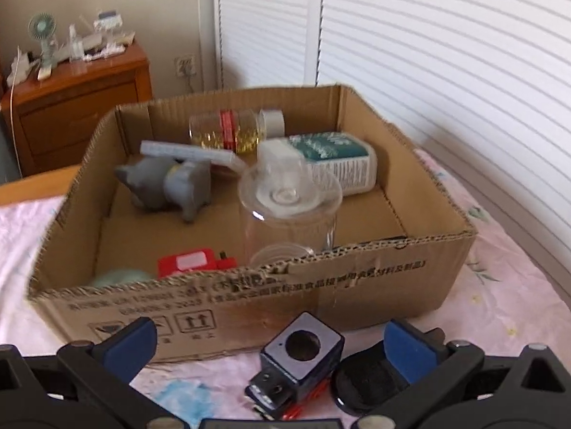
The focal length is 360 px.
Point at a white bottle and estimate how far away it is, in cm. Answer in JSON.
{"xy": [337, 159], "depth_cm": 26.4}
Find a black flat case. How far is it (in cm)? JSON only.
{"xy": [366, 387], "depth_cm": 19.0}
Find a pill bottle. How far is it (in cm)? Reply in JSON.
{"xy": [234, 130], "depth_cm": 33.1}
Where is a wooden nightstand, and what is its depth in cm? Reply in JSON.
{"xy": [83, 92], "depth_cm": 88.2}
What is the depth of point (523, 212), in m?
0.387
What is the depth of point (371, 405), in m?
0.182
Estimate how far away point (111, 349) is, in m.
0.099
